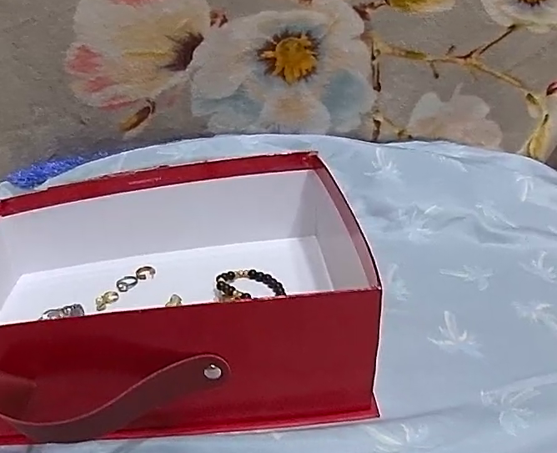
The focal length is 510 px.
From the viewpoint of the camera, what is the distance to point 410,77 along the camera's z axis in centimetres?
60.9

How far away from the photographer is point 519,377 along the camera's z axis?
32.5 cm

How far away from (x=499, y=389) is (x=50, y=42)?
57.2 centimetres

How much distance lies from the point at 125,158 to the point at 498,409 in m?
0.496

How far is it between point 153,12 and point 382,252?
0.358 m

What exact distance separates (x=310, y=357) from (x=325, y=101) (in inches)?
16.34

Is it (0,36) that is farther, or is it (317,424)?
(0,36)

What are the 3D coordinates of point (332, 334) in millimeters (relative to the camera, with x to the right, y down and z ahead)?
(30, 58, 278)

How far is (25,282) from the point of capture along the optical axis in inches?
19.26

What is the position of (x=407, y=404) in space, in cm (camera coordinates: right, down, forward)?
(8.4, 11.0, 30.9)

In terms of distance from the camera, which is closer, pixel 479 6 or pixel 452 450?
pixel 452 450

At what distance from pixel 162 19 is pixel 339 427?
0.469 m

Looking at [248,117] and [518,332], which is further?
[248,117]

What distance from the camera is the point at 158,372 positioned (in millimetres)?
266

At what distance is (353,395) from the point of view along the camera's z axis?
0.300m

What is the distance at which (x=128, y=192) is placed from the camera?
0.484 metres

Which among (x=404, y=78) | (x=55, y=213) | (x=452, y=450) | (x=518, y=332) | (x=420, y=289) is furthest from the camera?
(x=404, y=78)

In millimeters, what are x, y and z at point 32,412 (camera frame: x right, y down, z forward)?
(-147, 106, 270)

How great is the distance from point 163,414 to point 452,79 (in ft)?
1.709

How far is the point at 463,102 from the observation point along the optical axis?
2.049 ft

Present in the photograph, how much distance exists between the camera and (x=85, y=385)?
0.277 meters

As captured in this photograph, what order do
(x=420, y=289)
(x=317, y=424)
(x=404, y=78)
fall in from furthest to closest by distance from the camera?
(x=404, y=78)
(x=420, y=289)
(x=317, y=424)

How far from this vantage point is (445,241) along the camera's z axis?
50.2cm
